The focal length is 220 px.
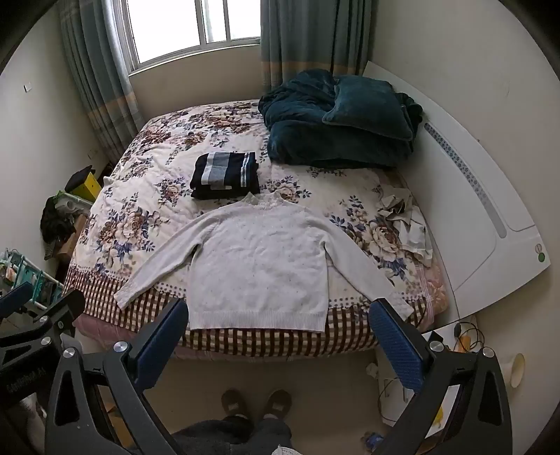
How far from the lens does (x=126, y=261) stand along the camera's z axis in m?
0.662

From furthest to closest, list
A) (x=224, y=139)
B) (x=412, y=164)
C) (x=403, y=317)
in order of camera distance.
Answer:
1. (x=224, y=139)
2. (x=412, y=164)
3. (x=403, y=317)

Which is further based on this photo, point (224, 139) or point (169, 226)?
point (224, 139)

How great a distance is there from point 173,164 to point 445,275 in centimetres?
132.8

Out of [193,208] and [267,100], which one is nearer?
[193,208]

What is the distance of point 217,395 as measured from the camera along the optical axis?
84.0 cm

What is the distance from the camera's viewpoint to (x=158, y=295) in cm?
56.8

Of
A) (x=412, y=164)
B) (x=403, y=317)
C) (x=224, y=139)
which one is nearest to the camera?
(x=403, y=317)

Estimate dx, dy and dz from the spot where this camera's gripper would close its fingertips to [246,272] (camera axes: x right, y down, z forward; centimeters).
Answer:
(-11.0, 7.0, 49.3)

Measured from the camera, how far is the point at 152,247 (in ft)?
2.320

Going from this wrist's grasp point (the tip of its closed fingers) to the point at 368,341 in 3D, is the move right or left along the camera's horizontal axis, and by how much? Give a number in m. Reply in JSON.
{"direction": "right", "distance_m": 0.259}

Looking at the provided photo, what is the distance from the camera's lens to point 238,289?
59.4cm

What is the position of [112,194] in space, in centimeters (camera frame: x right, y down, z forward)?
(-94.8, -23.3, 89.2)

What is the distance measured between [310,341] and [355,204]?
0.509 metres

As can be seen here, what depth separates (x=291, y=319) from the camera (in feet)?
1.832

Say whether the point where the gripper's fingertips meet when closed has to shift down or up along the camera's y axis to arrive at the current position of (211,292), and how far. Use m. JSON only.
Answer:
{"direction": "down", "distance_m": 0.128}

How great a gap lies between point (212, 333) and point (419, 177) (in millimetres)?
937

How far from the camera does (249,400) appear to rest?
32.66 inches

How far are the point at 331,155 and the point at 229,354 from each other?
86.7cm

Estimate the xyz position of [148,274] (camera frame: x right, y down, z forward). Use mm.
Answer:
(-456, 128, 611)

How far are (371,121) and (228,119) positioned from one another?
931 mm

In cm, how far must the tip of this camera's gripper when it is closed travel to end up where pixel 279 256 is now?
52.5

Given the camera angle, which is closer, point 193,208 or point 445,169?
point 445,169

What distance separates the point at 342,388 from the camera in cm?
86.0

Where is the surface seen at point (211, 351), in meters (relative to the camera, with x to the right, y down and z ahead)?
(-0.211, 0.341, 0.543)

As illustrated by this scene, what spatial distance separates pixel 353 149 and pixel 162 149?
1080 millimetres

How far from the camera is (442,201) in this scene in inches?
23.87
